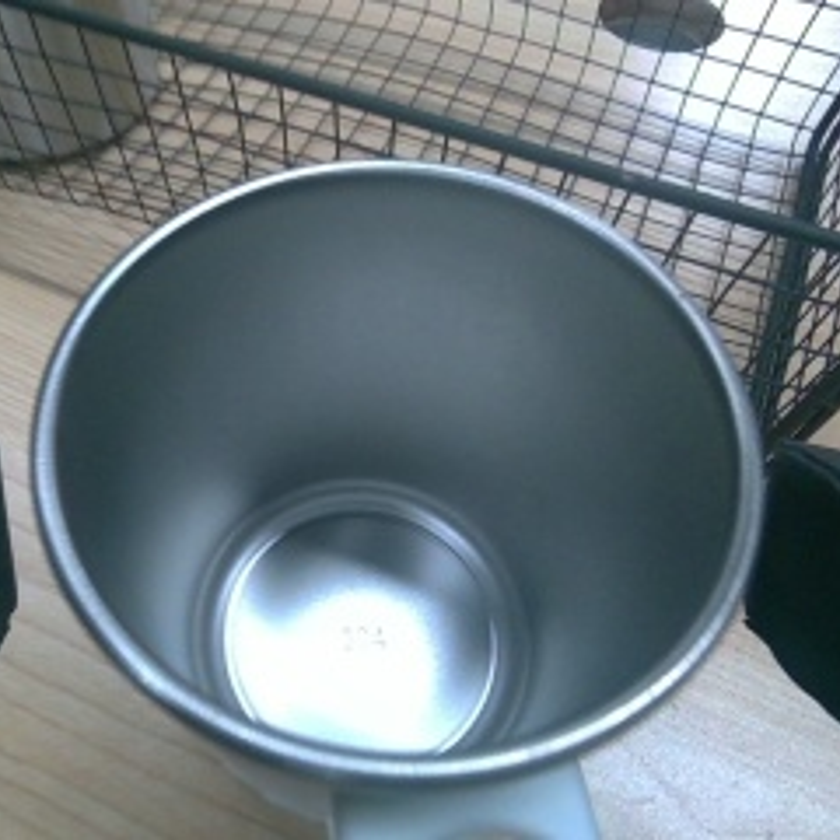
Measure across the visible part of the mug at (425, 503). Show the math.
Physical span: about 7.1 cm
Edges: (92, 292), (689, 671)
Span in pixels = sqrt((689 - 92)^2 + (671 - 292)^2) = 707 px
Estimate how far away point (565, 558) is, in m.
0.109
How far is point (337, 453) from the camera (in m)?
0.131
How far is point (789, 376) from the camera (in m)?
0.214
